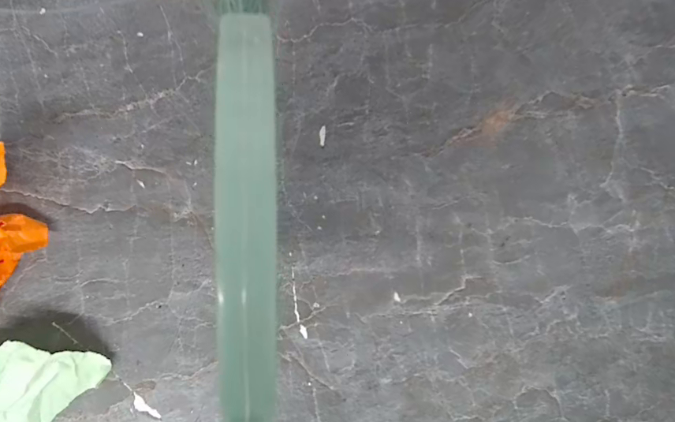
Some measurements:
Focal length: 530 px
I need the depth offset of point 532,35 relative to the brush at pixel 245,229, please. Roughly is fine.
I'd say 21cm.
I need the depth offset of point 673,146 relative to point 38,313, please. Roughly is fine.
I'd say 7cm.
I need the depth offset of point 525,24 relative to point 39,254, please. Roughly is fine.
I'd say 5cm.
